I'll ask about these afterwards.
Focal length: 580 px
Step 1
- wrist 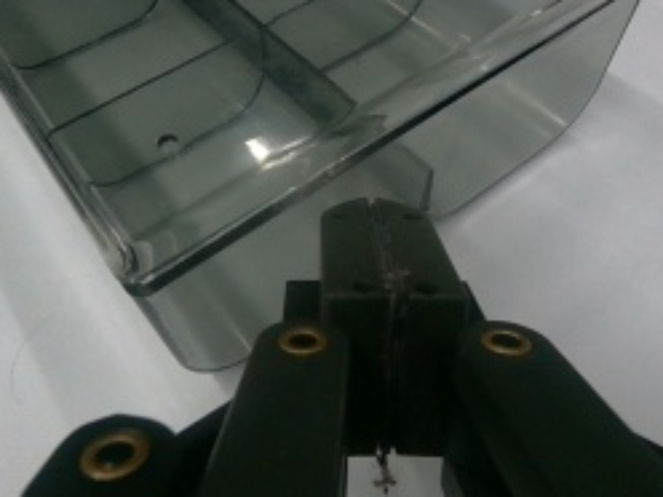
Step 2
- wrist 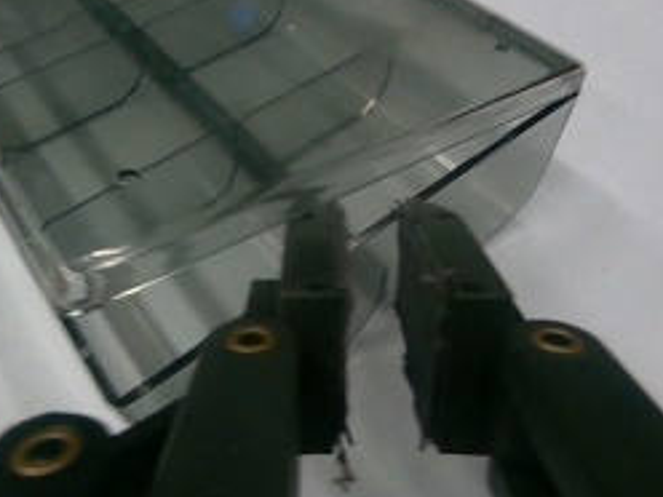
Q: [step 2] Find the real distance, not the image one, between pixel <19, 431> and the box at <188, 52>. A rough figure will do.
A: 7 in
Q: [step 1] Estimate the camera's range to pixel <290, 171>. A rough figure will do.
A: 4 in
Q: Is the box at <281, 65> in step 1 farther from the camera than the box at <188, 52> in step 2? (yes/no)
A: No
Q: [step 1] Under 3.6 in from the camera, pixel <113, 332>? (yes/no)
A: No
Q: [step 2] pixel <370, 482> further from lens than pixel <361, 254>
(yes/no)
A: Yes
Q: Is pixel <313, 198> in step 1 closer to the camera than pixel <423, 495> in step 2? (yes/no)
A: Yes
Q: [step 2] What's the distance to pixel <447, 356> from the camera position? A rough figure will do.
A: 3 in
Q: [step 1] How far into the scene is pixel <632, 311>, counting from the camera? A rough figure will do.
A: 5 in
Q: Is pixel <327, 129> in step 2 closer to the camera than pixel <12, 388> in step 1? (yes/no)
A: No
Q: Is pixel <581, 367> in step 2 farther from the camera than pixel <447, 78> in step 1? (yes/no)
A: No
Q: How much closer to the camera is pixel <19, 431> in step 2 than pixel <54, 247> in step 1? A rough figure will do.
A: 3 in
